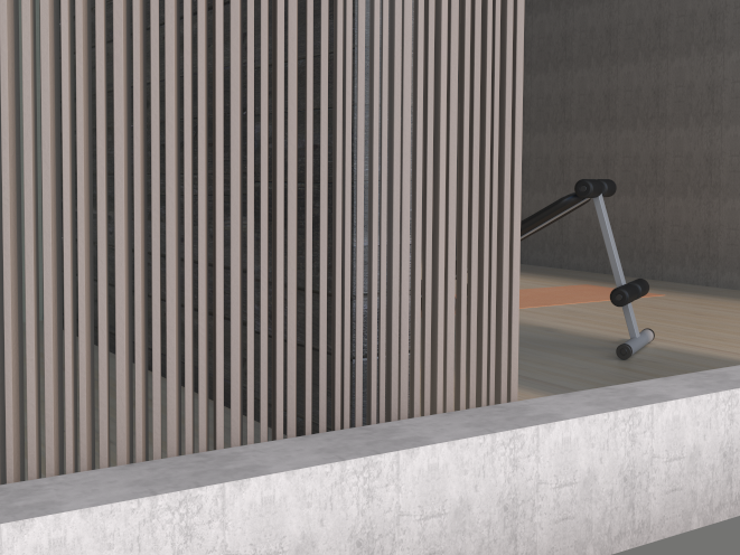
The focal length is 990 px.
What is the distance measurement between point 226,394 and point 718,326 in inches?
112

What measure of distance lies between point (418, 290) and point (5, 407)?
80cm

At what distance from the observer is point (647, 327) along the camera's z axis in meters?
4.95

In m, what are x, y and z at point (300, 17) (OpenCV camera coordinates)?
(-0.19, -0.72, 2.73)

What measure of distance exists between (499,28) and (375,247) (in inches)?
21.8

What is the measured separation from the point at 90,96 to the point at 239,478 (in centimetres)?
68

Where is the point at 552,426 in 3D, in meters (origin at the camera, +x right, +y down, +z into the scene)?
(0.37, 0.30, 1.99)

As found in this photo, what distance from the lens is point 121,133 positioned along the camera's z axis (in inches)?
66.5

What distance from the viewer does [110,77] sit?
4.12 meters

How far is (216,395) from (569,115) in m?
6.55

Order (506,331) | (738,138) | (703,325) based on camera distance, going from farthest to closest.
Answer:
(738,138), (703,325), (506,331)

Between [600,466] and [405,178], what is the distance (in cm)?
73

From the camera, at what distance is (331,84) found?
8.53 ft

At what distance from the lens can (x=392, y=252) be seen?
200 centimetres

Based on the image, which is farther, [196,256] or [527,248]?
[527,248]

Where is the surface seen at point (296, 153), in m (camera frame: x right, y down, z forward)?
(-0.14, -0.23, 1.86)

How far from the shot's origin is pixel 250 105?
1.81m

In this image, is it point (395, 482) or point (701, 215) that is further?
point (701, 215)

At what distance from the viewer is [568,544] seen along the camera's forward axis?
6.70ft

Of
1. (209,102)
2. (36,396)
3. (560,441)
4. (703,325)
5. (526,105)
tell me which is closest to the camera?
(36,396)

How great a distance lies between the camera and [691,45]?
6814 mm

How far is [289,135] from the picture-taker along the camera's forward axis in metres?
1.86

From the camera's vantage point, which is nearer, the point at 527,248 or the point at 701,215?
the point at 701,215
